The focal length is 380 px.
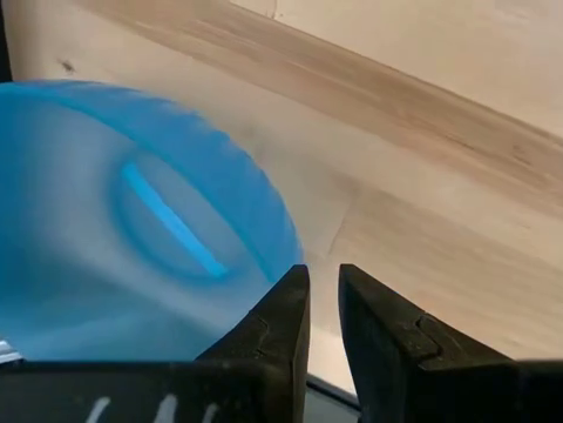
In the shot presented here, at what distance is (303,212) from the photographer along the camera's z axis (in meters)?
0.190

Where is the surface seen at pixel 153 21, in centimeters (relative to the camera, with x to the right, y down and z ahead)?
(-5.6, -8.3, 16.7)

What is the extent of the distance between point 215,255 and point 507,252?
0.479 feet

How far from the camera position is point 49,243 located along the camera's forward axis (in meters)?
0.203

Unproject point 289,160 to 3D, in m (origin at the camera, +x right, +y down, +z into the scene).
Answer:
(0.004, -0.024, 0.178)

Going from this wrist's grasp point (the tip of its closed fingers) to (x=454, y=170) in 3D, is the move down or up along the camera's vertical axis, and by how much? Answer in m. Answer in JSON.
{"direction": "up", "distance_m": 0.037}

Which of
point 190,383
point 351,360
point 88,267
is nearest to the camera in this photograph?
point 190,383

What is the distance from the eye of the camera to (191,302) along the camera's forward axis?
22.5 cm

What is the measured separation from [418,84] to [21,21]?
192 mm

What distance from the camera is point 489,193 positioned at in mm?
155

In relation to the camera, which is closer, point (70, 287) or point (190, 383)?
point (190, 383)

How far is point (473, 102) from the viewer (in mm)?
141

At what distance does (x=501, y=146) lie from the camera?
14.5 cm

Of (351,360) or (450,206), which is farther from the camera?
(450,206)

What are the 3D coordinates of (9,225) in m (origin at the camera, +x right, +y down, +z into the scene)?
(-0.133, 0.007, 0.187)

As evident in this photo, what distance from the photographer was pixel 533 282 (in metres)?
0.169

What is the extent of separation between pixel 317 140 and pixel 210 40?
0.062 m

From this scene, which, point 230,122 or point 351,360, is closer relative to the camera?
point 351,360

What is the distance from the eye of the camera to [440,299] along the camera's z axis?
0.189 meters

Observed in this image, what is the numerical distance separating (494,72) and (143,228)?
0.611ft

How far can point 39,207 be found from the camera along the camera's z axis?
0.192 m

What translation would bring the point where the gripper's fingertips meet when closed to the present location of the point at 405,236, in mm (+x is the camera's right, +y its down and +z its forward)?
(46, -8, 69)

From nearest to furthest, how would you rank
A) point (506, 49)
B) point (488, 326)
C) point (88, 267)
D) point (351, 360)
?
1. point (351, 360)
2. point (506, 49)
3. point (488, 326)
4. point (88, 267)

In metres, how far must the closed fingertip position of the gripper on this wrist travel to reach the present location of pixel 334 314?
0.115

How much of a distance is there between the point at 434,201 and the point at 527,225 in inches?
1.52

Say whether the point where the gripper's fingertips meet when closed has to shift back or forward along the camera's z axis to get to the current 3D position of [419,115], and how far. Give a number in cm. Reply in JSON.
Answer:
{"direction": "forward", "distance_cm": 4.1}

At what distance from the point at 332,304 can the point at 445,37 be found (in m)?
0.143
